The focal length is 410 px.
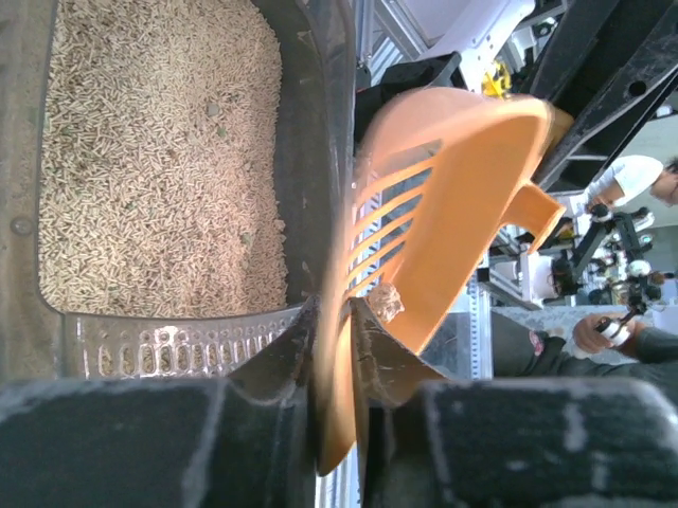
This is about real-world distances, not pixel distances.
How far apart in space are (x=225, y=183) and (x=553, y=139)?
23.7 centimetres

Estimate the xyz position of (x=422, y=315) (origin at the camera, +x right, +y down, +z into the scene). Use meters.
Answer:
(0.033, 0.025, 0.168)

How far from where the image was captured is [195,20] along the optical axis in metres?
0.32

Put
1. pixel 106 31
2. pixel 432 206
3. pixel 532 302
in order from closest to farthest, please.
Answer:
pixel 432 206 → pixel 106 31 → pixel 532 302

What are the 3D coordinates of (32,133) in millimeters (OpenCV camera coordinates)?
(-128, -50, 168)

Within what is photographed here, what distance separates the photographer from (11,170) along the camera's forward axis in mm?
164

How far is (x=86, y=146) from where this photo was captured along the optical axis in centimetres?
24.7

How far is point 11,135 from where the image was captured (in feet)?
0.54

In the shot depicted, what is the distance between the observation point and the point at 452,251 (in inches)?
6.43

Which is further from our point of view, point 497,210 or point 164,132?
point 164,132

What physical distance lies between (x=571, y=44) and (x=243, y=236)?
0.26m

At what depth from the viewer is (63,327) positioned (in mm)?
180

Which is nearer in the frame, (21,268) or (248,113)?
(21,268)

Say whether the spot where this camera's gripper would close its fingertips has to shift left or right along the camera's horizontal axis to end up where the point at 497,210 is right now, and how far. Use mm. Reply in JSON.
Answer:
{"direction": "right", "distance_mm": 60}

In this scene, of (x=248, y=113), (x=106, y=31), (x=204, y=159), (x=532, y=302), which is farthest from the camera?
(x=532, y=302)

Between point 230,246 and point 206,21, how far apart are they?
0.591 feet

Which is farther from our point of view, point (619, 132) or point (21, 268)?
point (619, 132)

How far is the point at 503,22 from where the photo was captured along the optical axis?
482 millimetres

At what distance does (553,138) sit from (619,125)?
48mm

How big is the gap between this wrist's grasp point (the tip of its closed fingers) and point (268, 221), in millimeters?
237

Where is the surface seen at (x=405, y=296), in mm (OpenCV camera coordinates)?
(26, 17, 168)

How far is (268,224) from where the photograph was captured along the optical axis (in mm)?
372

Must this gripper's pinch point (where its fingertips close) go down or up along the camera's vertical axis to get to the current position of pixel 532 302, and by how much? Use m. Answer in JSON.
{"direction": "down", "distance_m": 0.102}

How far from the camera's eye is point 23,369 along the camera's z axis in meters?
0.17

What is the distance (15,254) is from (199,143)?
0.18 metres

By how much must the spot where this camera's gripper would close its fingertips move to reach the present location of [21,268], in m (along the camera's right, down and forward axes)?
(-0.125, -0.013, 0.013)

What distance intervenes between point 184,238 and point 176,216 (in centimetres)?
1.7
